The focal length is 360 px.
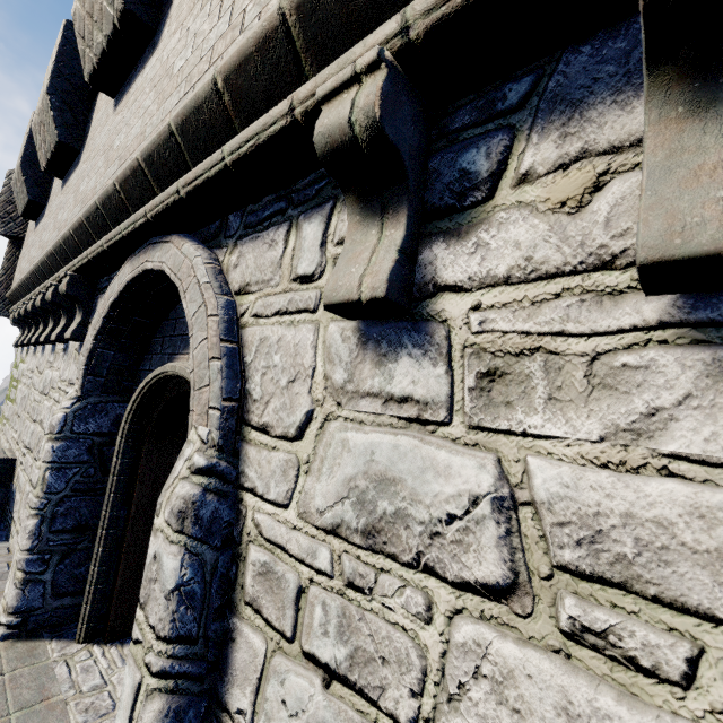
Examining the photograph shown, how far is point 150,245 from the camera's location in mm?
3064

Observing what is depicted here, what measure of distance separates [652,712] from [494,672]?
0.34m

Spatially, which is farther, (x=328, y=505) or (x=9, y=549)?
(x=9, y=549)

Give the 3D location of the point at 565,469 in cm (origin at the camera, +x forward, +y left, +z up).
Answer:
(94, -53, -28)

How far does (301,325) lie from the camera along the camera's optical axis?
5.80ft

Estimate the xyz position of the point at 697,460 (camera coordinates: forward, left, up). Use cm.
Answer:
(78, -72, -21)

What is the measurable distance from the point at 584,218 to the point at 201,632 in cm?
224

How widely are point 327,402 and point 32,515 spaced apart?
4.12 metres

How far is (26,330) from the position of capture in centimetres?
804

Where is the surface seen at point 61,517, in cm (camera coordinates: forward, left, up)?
(381, 316, -165)

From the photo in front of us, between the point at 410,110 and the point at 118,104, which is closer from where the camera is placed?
the point at 410,110

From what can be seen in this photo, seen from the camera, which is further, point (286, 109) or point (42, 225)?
point (42, 225)

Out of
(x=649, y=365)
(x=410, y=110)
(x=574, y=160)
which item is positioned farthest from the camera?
(x=410, y=110)

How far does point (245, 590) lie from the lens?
168 centimetres

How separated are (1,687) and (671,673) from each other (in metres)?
4.78

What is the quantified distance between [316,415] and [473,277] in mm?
855

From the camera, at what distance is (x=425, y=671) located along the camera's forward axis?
42.4 inches

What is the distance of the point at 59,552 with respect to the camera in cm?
380

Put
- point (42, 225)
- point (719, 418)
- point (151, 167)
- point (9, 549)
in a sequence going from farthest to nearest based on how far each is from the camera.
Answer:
point (42, 225)
point (9, 549)
point (151, 167)
point (719, 418)

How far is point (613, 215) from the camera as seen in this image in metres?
0.97

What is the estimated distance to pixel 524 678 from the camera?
2.99 feet

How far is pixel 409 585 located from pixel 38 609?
4.64 m

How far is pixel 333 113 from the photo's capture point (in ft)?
4.36
